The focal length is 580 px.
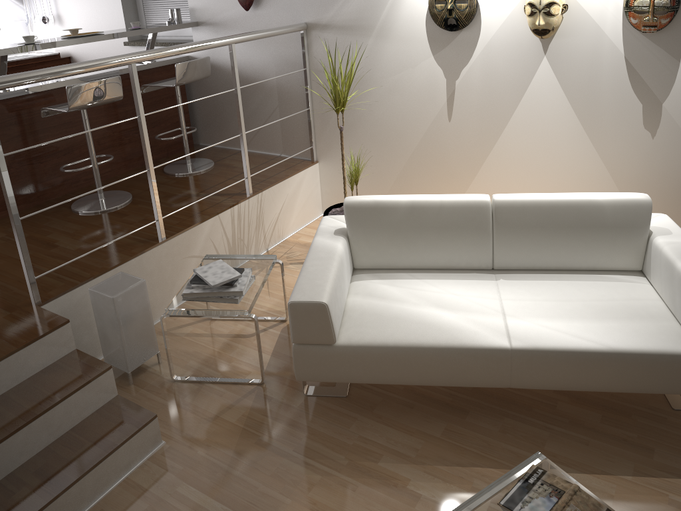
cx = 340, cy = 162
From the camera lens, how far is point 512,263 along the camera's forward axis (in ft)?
9.25

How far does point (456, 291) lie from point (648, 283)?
88 centimetres

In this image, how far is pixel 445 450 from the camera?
7.58 feet

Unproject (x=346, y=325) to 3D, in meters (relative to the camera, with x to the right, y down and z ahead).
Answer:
(0.03, 0.70, 2.50)

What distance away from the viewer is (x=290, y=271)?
3787 mm

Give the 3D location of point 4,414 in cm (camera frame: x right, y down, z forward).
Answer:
(-129, 97, 223)

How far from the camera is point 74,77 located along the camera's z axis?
412 cm

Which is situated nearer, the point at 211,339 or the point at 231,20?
the point at 211,339

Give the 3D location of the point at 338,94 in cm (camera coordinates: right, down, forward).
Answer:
(-1, -41, 355)

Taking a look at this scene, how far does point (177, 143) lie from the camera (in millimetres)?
4962

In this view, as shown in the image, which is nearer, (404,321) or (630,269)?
(404,321)

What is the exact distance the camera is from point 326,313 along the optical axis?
7.70 feet

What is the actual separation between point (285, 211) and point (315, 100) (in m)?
0.85

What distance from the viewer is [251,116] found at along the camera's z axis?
4.75 m

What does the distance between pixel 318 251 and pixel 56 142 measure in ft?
7.65

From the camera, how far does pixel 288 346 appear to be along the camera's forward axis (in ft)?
9.93

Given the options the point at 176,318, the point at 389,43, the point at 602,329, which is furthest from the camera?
the point at 389,43

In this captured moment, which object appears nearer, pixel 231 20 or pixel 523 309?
pixel 523 309

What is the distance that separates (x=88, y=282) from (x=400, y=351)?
161cm

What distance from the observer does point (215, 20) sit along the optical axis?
4663 millimetres

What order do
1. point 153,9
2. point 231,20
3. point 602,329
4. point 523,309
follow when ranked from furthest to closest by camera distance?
point 153,9 → point 231,20 → point 523,309 → point 602,329

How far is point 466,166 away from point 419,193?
1.39 feet

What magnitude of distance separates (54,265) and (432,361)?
204 centimetres
